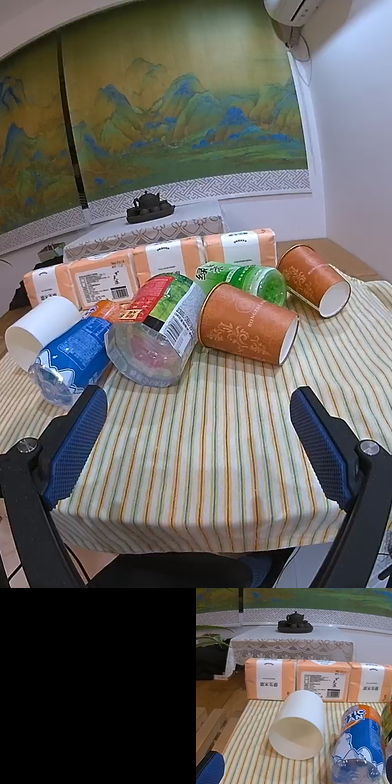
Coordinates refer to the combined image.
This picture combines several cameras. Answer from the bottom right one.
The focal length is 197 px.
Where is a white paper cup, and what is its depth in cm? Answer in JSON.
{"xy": [300, 728], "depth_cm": 25.5}
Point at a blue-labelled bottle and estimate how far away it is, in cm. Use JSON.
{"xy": [359, 748], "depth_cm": 20.6}
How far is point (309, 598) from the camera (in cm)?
160.4
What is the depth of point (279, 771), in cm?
25.2
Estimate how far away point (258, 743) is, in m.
0.304
